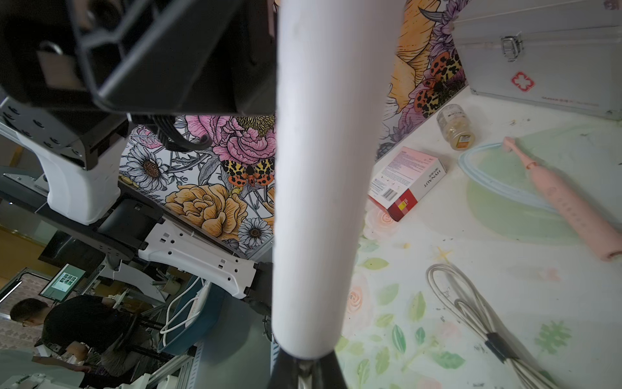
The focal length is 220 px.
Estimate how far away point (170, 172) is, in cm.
61.0
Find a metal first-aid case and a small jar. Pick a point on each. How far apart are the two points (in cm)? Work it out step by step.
Metal first-aid case: at (541, 50), depth ≈ 31.0 cm
Small jar: at (454, 123), depth ≈ 42.0 cm
Difference across the image ≈ 7.6 cm
Depth difference = 42.0 − 31.0 = 11.0 cm
Straight-line distance = √(difference across the image² + depth difference²) = √(7.6² + 11.0²) = 13.4 cm
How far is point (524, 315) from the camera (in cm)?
25.5
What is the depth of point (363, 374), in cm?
34.1
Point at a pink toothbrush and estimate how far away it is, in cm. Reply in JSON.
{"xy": [549, 181], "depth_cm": 29.0}
